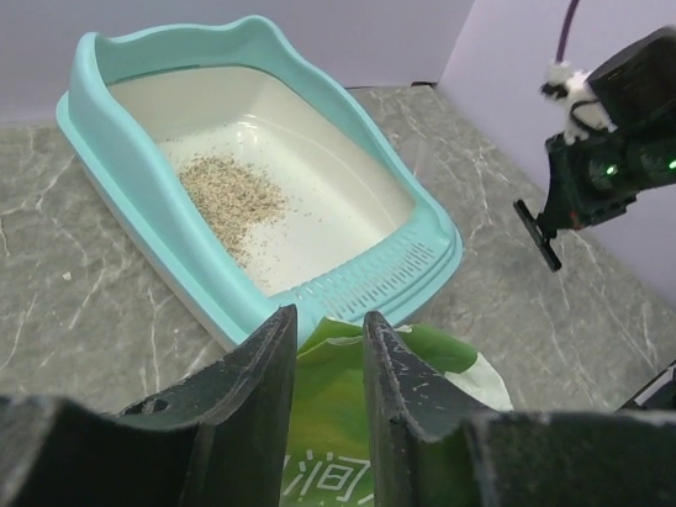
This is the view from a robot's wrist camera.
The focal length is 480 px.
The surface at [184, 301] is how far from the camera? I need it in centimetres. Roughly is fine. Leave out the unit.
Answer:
50
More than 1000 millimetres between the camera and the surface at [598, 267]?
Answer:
nope
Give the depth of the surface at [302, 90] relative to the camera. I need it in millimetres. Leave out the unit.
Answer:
687
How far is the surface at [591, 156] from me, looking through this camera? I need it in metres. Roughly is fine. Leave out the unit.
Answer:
0.46
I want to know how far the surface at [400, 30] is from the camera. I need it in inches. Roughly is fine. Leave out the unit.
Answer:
36
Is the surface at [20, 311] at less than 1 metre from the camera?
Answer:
yep
